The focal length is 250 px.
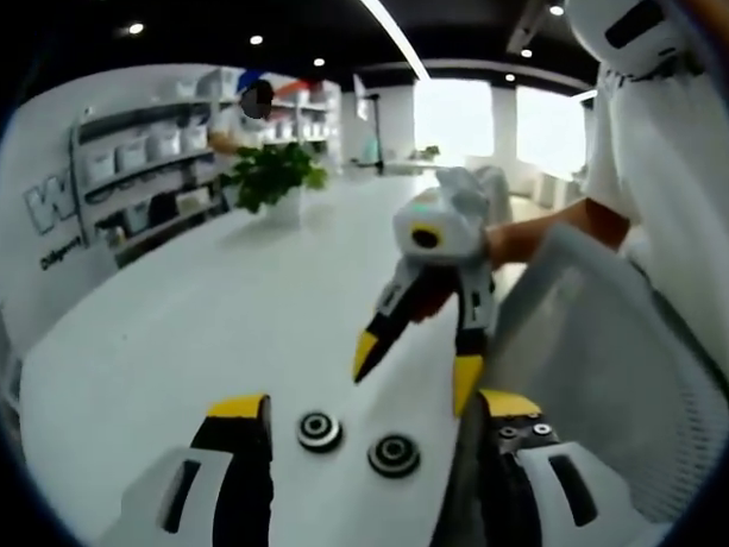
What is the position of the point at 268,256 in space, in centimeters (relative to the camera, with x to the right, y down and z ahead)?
(-24.4, -4.4, 61.0)

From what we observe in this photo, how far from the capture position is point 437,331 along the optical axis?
0.332 metres

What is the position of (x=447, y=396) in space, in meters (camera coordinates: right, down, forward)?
(0.089, 0.131, 0.237)

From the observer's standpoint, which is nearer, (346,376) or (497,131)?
(346,376)

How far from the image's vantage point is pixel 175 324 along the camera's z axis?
1.222 ft

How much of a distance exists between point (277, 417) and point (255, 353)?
0.114 meters

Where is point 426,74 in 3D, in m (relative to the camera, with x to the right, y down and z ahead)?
(1.189, -3.918, 3.721)

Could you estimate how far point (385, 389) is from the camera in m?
0.256

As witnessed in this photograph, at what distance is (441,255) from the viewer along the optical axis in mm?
209

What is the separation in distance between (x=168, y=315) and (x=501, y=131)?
5.540 m

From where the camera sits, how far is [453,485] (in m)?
0.156

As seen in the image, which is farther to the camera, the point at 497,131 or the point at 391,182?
the point at 497,131

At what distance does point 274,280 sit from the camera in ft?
1.629

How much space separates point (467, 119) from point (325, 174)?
15.629ft

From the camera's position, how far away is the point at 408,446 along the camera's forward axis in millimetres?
177

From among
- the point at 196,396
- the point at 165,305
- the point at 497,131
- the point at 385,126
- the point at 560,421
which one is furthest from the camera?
the point at 385,126

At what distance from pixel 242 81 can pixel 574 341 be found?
3860mm

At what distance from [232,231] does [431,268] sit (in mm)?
865

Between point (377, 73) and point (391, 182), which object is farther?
point (377, 73)

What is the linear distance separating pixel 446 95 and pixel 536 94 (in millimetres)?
1961

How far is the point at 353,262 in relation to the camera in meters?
0.539

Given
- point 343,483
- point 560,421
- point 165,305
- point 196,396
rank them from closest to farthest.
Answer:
point 560,421
point 343,483
point 196,396
point 165,305

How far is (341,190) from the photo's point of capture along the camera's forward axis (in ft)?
4.435
